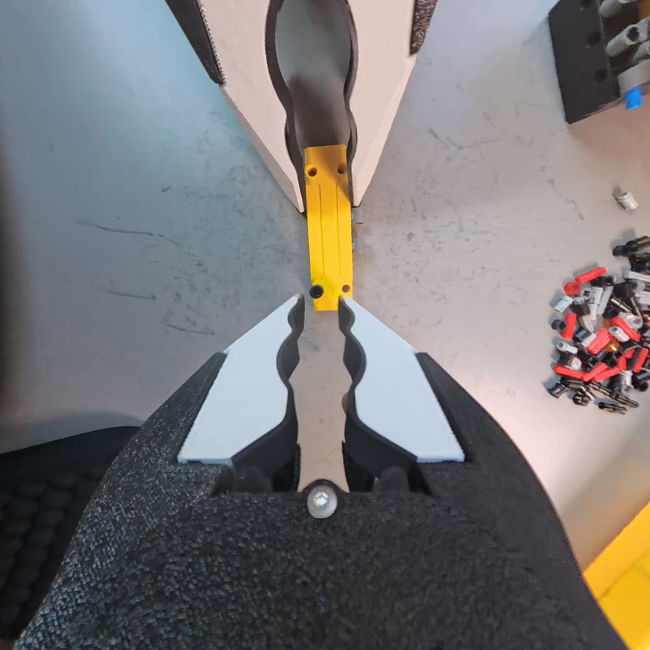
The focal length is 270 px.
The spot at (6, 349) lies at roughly 17 cm from the camera.
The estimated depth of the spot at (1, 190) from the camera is 15 cm.
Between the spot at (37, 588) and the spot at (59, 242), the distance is 22 cm.
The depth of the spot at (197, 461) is 6 cm.
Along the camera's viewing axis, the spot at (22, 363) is 17 cm out.
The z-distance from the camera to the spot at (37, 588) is 18 cm.
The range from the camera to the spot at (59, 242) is 16 cm.
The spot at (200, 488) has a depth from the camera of 6 cm.
